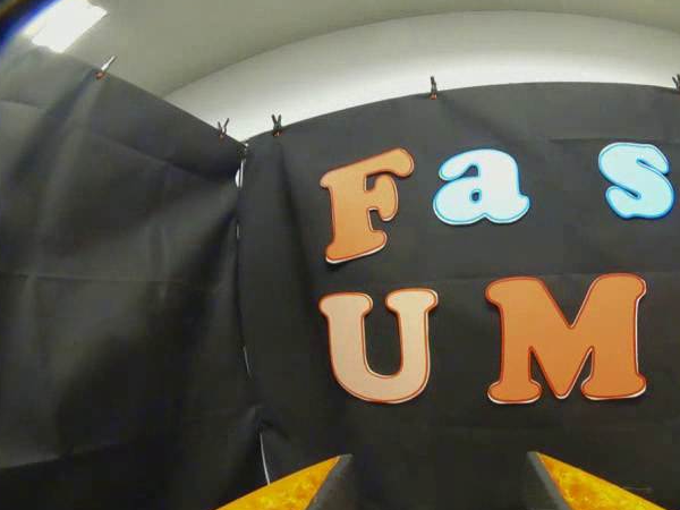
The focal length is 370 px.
Q1. Say which is nearer to the lens: point (399, 76) or point (218, 74). Reply in plain English.
A1. Of point (399, 76) and point (218, 74), the lower depth value goes to point (399, 76).

Q2. Looking at this photo, what's the depth of point (316, 226) in meters? Reply in plain English.
A2. The photo places point (316, 226) at a depth of 1.032m.

Q3. Point (231, 236) or point (147, 334): which one is farther away from the camera? Reply in plain English.
A3. Depth comparison of point (231, 236) and point (147, 334): the farther is point (231, 236).

Q4. Depth reading at point (302, 74) in meters? Reply in plain English.
A4. The camera is separated from point (302, 74) by 1.286m.

Q5. What's the camera depth reading for point (263, 125) in meters? Reply in plain English.
A5. In this image, the depth of point (263, 125) is roughly 1.271m.

